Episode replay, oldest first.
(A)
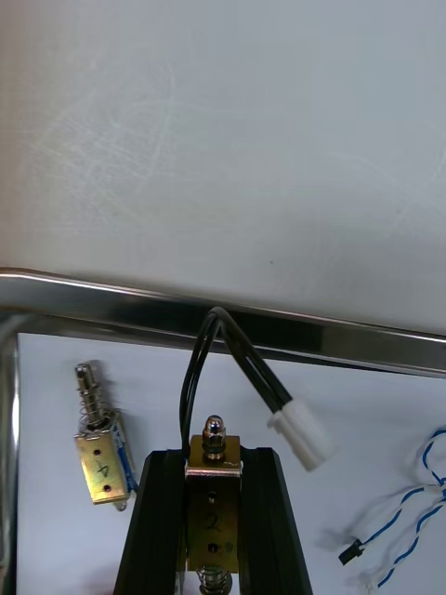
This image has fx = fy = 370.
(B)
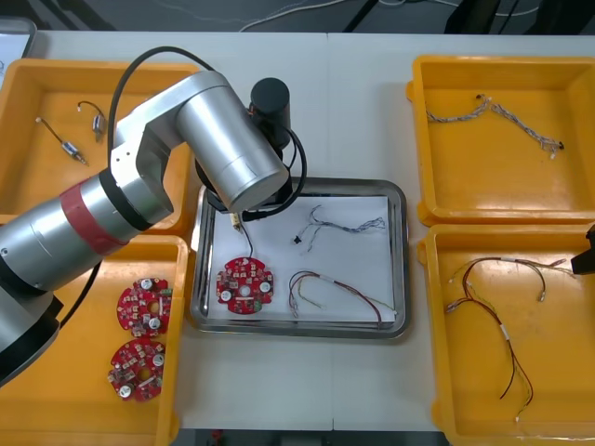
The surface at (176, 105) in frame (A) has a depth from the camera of 12.0 cm.
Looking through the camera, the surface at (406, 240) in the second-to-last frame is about 13.3 cm away.
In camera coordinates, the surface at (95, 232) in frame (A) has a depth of 12.9 cm.
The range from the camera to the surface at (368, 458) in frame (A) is 15.1 cm.
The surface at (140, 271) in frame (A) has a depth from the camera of 13.2 cm.
